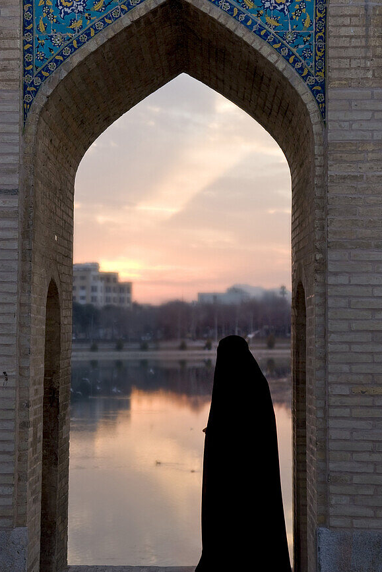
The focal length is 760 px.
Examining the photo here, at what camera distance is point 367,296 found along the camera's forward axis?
14.9 feet

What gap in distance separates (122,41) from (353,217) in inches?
72.6

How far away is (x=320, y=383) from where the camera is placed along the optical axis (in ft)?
15.1

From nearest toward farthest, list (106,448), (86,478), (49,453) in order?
(49,453), (86,478), (106,448)

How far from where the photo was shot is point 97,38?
4.65m

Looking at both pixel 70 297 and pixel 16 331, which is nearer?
pixel 16 331

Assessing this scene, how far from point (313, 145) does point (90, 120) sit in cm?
185

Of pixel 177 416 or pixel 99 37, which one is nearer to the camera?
pixel 99 37

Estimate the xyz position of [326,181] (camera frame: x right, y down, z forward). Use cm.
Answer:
(81, -63, 458)

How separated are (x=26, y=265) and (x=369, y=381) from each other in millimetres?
2159

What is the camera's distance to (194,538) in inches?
367

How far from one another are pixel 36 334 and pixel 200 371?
36.1 meters

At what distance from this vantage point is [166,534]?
31.4ft

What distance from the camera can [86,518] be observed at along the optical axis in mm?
10457

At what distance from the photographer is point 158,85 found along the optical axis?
6.07 metres

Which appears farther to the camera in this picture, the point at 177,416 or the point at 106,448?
the point at 177,416

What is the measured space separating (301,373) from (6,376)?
88.6 inches

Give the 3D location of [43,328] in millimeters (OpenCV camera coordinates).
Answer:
(-971, 281, 5034)

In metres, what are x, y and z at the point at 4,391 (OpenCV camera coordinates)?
(-1.10, 0.62, 4.51)

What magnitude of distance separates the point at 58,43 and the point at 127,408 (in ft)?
77.1

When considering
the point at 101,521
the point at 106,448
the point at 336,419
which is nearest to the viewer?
the point at 336,419

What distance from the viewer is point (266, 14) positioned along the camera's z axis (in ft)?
15.3

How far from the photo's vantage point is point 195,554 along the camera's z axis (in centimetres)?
851
